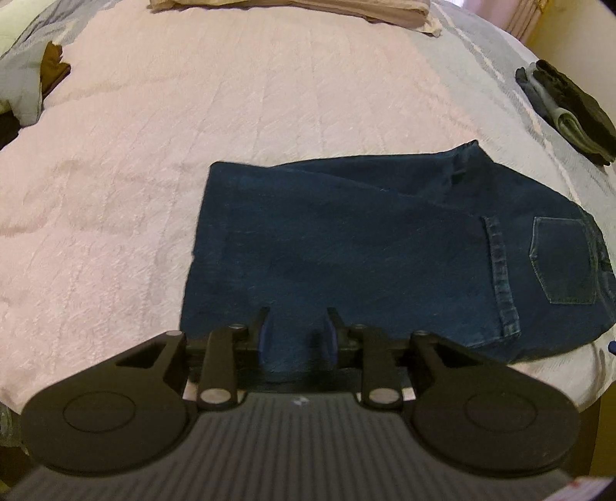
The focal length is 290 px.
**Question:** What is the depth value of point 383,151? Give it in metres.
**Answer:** roughly 0.304 metres

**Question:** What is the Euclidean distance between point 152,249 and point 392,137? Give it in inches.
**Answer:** roughly 11.4 inches

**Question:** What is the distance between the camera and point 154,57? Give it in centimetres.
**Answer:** roughly 37.0 centimetres

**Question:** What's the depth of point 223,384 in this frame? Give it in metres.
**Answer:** roughly 0.067 metres

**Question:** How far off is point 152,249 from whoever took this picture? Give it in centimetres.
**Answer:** roughly 22.0 centimetres

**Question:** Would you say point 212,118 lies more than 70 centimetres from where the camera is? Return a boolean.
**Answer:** false

